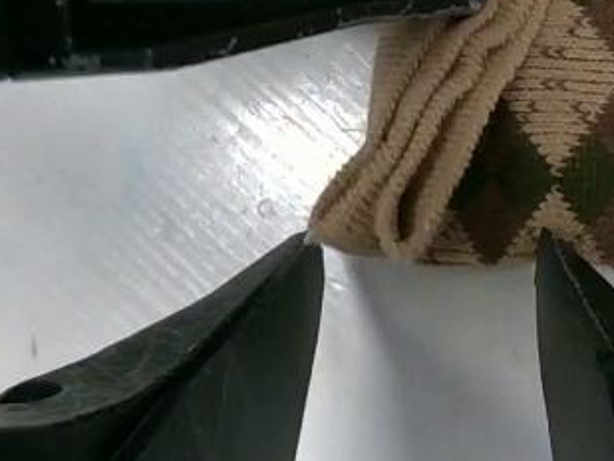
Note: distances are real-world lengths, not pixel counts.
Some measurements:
The spot at pixel (217, 261) lies at a distance from the spot at pixel (136, 189) of about 2.5 cm.
The distance separating the spot at pixel (271, 84) and the spot at pixel (533, 46) is roughly 5.7 cm.
Of the spot at pixel (50, 336) and the spot at pixel (519, 62), the camera is farther from the spot at pixel (50, 336).
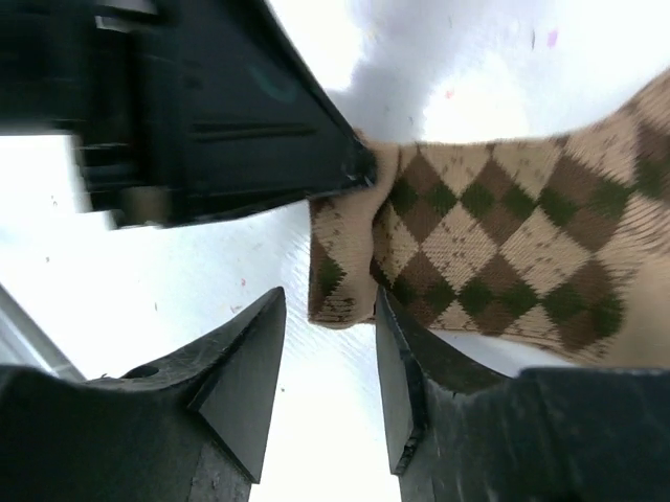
The spot at pixel (152, 88) lies at a distance from the spot at pixel (597, 196) of about 13.9 cm.
The distance separating the spot at pixel (7, 339) and the spot at pixel (601, 160) is roughly 38.4 cm.
Of the spot at pixel (593, 356) and the spot at pixel (7, 339), the camera is farther from the spot at pixel (7, 339).
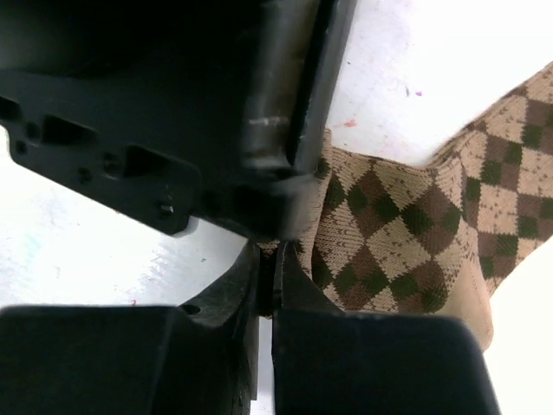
The spot at pixel (511, 54) lies at a distance from the spot at pixel (192, 313) of about 21.1 cm.
The distance separating the spot at pixel (485, 132) and the spot at pixel (394, 43) is roughly 6.6 cm.
Of the spot at pixel (485, 132) and the spot at pixel (192, 313), the camera is farther from the spot at pixel (485, 132).
